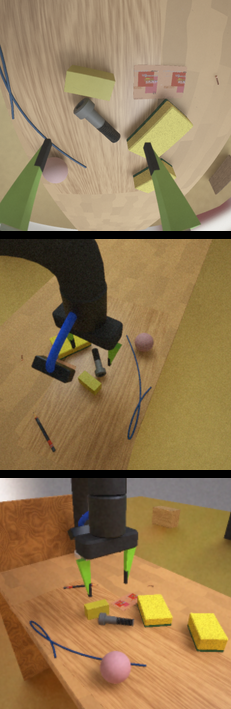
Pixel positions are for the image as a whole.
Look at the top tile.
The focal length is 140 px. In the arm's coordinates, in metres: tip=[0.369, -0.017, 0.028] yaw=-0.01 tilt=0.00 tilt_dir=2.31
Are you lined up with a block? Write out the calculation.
Block: at (89, 82)
Going straight down, the gripper lands at: (99, 101)
Offset right in the picture ≈ -0.012 m
Offset up in the picture ≈ 0.043 m
Picture right, in the arm's axes = (cos(yaw), sin(yaw)) = (cos(-0.01), sin(-0.01)) = (1.000, -0.010)
Picture up, in the arm's axes = (-sin(yaw), cos(yaw)) = (0.010, 1.000)
Move = offset right × picture right + offset up × picture up = -0.012 × (1.000, -0.010) + 0.043 × (0.010, 1.000) = (-0.012, 0.043) m
New position = tip + move = (0.369, -0.017) + (-0.012, 0.043) = (0.357, 0.026) m
Length of the move = √((-0.012)² + 0.043²) = 0.045 m
Lined up (within 0.02 m)? 0.045 ≥ 0.02, so no
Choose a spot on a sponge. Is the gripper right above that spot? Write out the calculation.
Sponge: at (159, 130)
Going straight down, the gripper lands at: (99, 101)
Offset right in the picture ≈ 0.097 m
Offset up in the picture ≈ -0.029 m
Picture right, in the arm's axes = (cos(yaw), sin(yaw)) = (cos(-0.01), sin(-0.01)) = (1.000, -0.010)
Picture up, in the arm's axes = (-sin(yaw), cos(yaw)) = (0.010, 1.000)
Move = offset right × picture right + offset up × picture up = 0.097 × (1.000, -0.010) + (-0.029) × (0.010, 1.000) = (0.097, -0.030) m
New position = tip + move = (0.369, -0.017) + (0.097, -0.030) = (0.466, -0.047) m
Length of the move = √(0.097² + (-0.030)²) = 0.102 m
Lined up (within 0.02 m)? 0.102 ≥ 0.02, so no
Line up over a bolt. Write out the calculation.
Bolt: at (95, 119)
Going straight down, the gripper lands at: (99, 101)
Offset right in the picture ≈ -0.004 m
Offset up in the picture ≈ -0.016 m
Picture right, in the arm's axes = (cos(yaw), sin(yaw)) = (cos(-0.01), sin(-0.01)) = (1.000, -0.010)
Picture up, in the arm's axes = (-sin(yaw), cos(yaw)) = (0.010, 1.000)
Move = offset right × picture right + offset up × picture up = -0.004 × (1.000, -0.010) + (-0.016) × (0.010, 1.000) = (-0.004, -0.016) m
New position = tip + move = (0.369, -0.017) + (-0.004, -0.016) = (0.365, -0.033) m
Length of the move = √((-0.004)² + (-0.016)²) = 0.016 m
Lined up before moving (within 0.02 m)? 0.016 < 0.02, so yes
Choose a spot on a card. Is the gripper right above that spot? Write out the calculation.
Card: at (159, 81)
Going straight down, the gripper lands at: (99, 101)
Offset right in the picture ≈ 0.087 m
Offset up in the picture ≈ 0.041 m
Picture right, in the arm's axes = (cos(yaw), sin(yaw)) = (cos(-0.01), sin(-0.01)) = (1.000, -0.010)
Picture up, in the arm's axes = (-sin(yaw), cos(yaw)) = (0.010, 1.000)
Move = offset right × picture right + offset up × picture up = 0.087 × (1.000, -0.010) + 0.041 × (0.010, 1.000) = (0.087, 0.040) m
New position = tip + move = (0.369, -0.017) + (0.087, 0.040) = (0.456, 0.023) m
Length of the move = √(0.087² + 0.040²) = 0.096 m
Lined up (within 0.02 m)? 0.096 ≥ 0.02, so no
